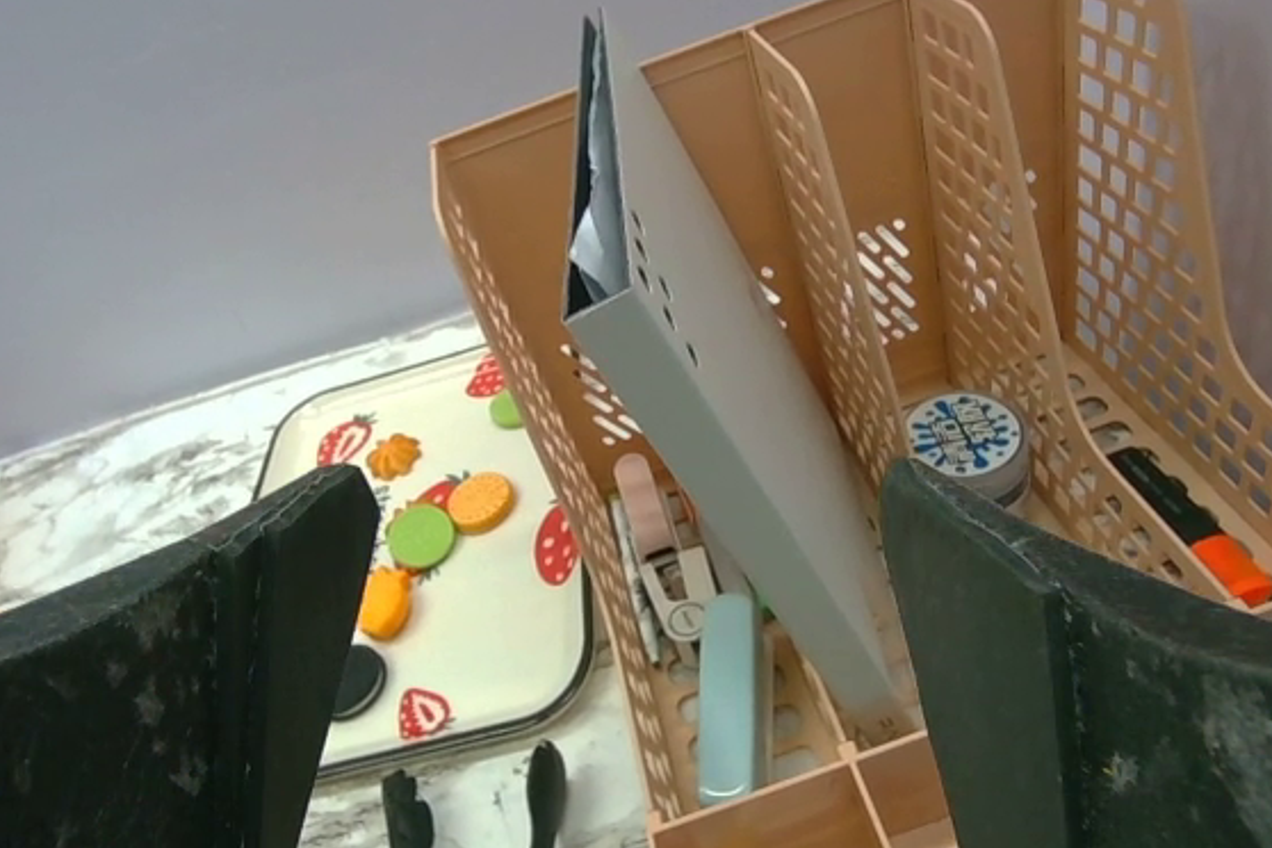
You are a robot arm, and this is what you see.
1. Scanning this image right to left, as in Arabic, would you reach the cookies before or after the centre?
after
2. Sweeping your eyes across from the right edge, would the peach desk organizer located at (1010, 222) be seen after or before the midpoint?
before
